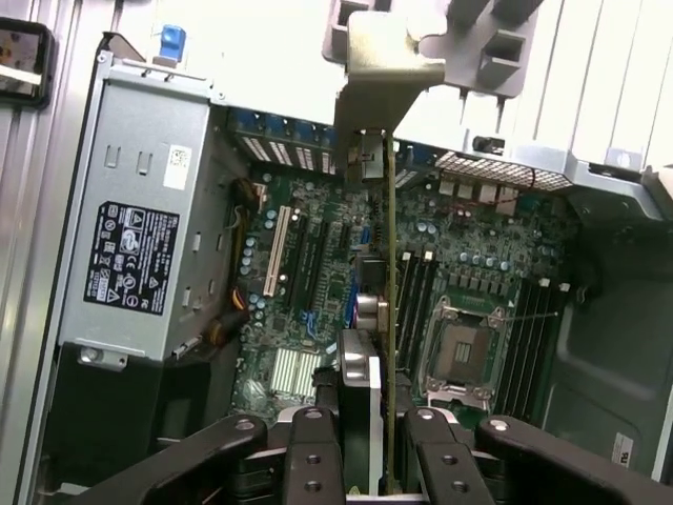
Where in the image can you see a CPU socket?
(463,352)

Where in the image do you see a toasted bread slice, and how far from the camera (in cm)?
I don't see any toasted bread slice in this image.

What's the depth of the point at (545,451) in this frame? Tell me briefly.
Roughly 8.9 cm from the viewpoint.

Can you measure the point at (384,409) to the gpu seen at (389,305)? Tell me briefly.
Looks like 3.1 cm.

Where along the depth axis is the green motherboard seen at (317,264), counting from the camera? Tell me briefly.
The camera is 39.6 cm from the green motherboard seen at (317,264).

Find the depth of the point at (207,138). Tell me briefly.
Looks like 26.0 cm.

